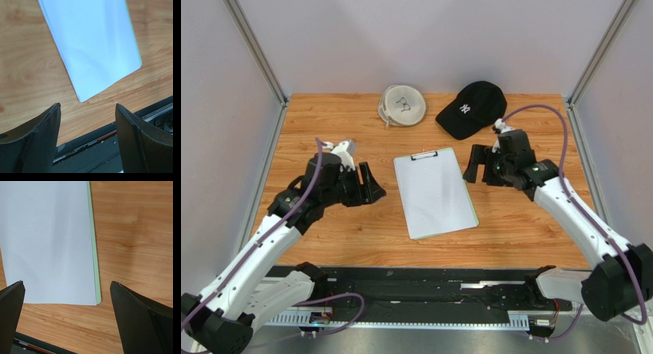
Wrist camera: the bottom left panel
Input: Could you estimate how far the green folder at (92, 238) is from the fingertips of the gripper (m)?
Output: 0.161m.
